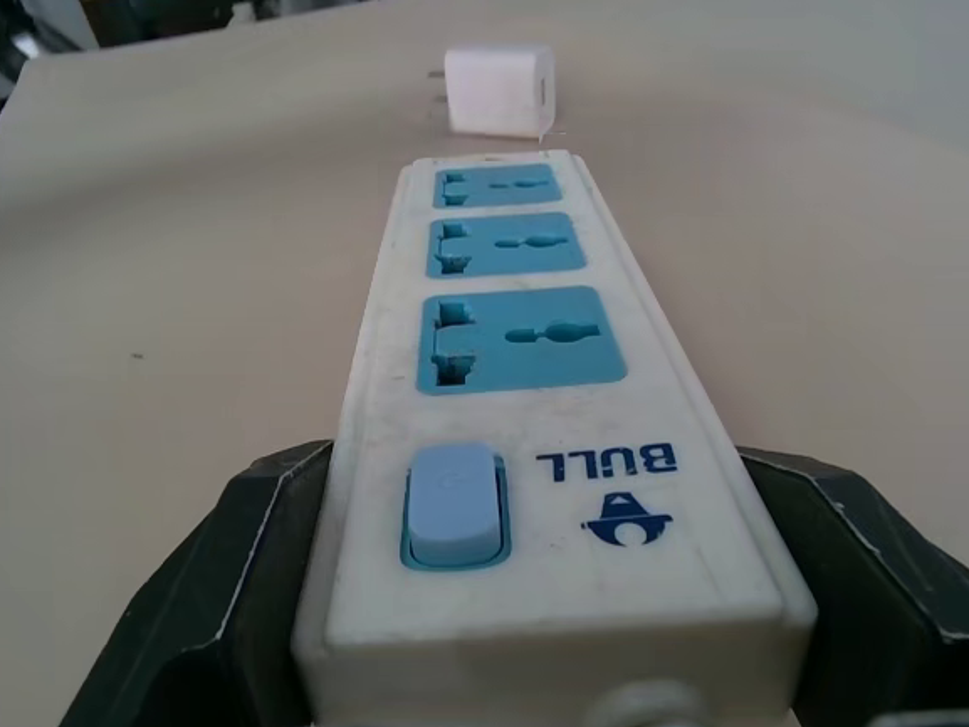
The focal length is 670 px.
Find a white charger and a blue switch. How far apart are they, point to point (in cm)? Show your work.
White charger: pixel (502, 84), depth ≈ 27.2 cm
Blue switch: pixel (454, 521), depth ≈ 7.2 cm
Offset in the image plane ≈ 14.5 cm
Depth offset = 27.2 − 7.2 = 20.0 cm
Distance = √(offset in the image plane² + depth offset²) = √(14.5² + 20.0²) = 24.7 cm
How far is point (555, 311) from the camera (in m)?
0.115
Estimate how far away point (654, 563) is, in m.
0.070
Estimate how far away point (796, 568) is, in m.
0.070
